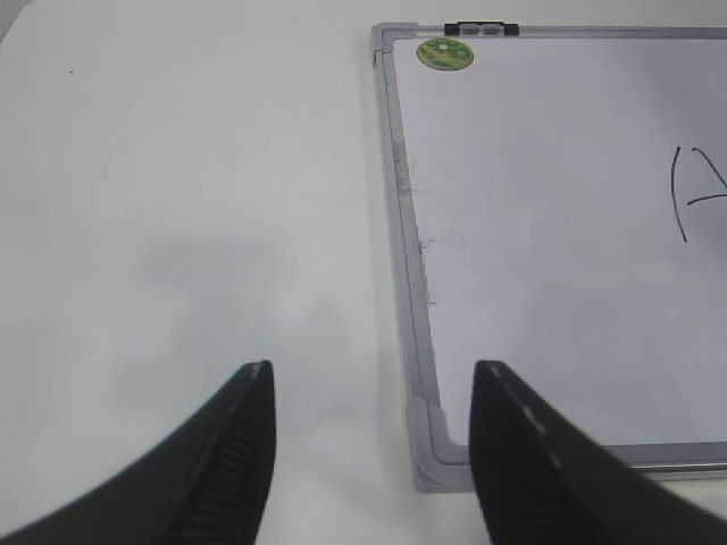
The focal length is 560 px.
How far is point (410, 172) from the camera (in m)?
0.437
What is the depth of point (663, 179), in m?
0.440
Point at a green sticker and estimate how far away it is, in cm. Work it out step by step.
Pixel: (443, 53)
Endpoints: (417, 53), (473, 53)
Span in the image = 473 - 417 = 56 px
Actual span ~ 5.3 cm
Depth = focal length * actual span / span in the image = 560 * 5.3 / 56 = 53.0 cm
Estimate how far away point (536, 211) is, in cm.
41.5
